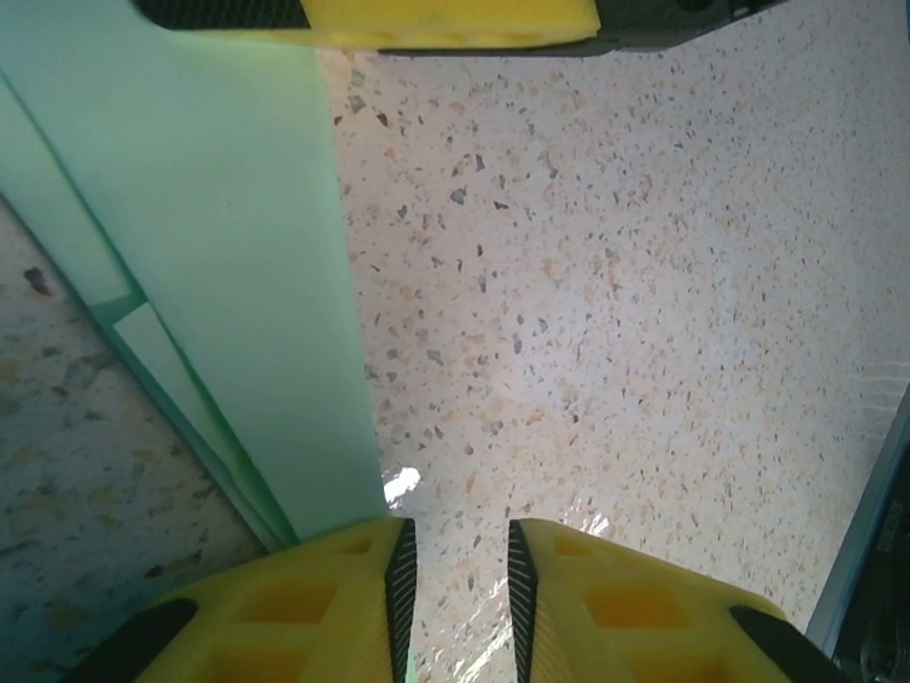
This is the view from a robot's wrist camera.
end-effector offset to the paper at (x=191, y=143) ... left 3.9 centimetres; up 6.2 centimetres; forward 1.4 centimetres
